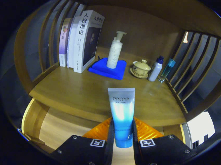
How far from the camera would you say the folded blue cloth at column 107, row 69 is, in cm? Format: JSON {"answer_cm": 32.6}
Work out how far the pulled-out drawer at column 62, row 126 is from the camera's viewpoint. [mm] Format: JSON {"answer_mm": 230}
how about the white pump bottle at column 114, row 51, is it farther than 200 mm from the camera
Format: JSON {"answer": true}
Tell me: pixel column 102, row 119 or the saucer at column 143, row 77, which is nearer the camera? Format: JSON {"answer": "pixel column 102, row 119"}
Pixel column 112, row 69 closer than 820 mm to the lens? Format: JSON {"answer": true}
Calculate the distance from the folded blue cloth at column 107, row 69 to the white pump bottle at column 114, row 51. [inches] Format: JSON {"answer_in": 3.4}
